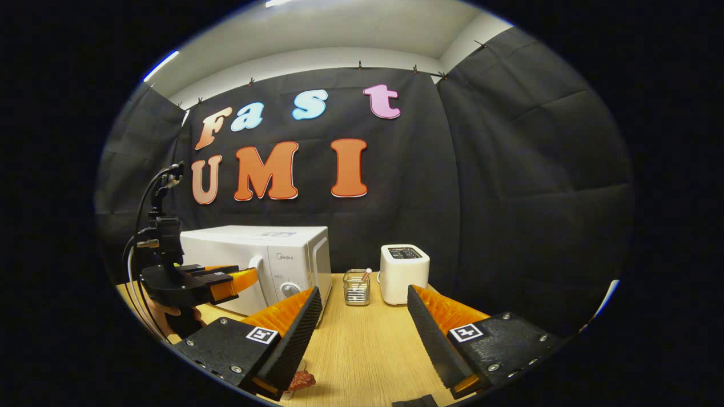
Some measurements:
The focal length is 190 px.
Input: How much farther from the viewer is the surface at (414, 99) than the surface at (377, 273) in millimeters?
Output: 136
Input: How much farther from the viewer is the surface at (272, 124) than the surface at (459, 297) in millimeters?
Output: 106
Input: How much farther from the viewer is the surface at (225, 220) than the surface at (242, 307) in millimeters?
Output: 443
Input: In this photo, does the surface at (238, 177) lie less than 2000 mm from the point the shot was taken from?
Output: yes
